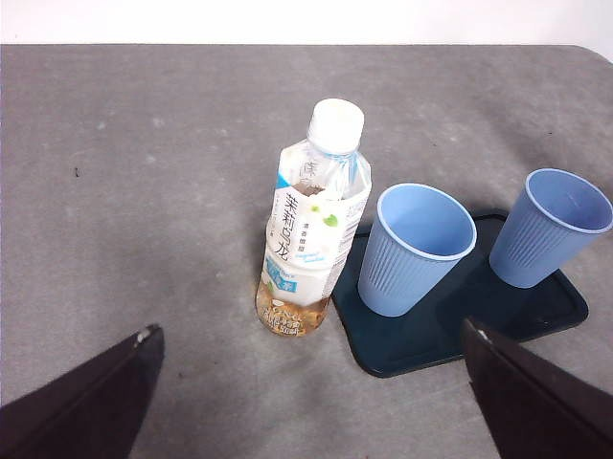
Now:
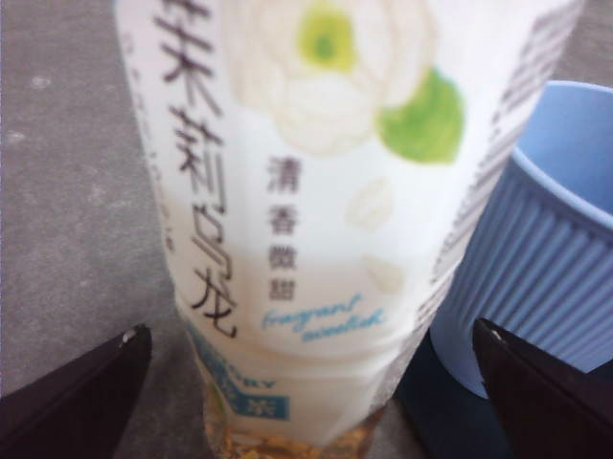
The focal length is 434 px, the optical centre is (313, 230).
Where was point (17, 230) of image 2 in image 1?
[162, 214]
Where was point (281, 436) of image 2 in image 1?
[291, 300]
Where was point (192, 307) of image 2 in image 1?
[274, 252]
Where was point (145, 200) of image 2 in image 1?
[223, 204]
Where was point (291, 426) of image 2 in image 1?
[295, 296]
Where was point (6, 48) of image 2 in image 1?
[132, 95]
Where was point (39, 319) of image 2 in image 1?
[180, 257]
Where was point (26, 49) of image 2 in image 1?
[145, 97]
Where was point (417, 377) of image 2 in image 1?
[347, 300]
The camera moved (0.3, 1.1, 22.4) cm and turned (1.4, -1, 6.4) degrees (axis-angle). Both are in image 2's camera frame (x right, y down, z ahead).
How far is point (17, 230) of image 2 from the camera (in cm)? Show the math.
Match in image 1: (162, 214)
Lens distortion: small
With the camera's turn undone = (162, 214) rotated by (-1.4, 1, -6.4) degrees = (170, 241)
Disparity in x = 170 - 17 = 153 px
Pixels from centre = 170 - 313 = -143 px
Depth = (focal length * move right - pixels from centre * move ahead) / disparity = (434 * 0.3 - (-143) * 22.4) / 153 = (130.2 - (-3203.2)) / 153 = 3333.4 / 153 = 21.8 cm
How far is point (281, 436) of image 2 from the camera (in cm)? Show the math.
Match in image 1: (291, 300)
Lens distortion: small
With the camera's turn undone = (291, 300) rotated by (-1.4, 1, -6.4) degrees = (307, 312)
Disparity in y = 312 - 436 = -124 px
Pixels from centre = 312 - 230 = 82 px
Depth = (focal length * move down - pixels from centre * move ahead) / disparity = (434 * 1.1 - 82 * 22.4) / (-124) = (477.4 - 1836.8) / (-124) = -1359.4 / (-124) = 11.0 cm
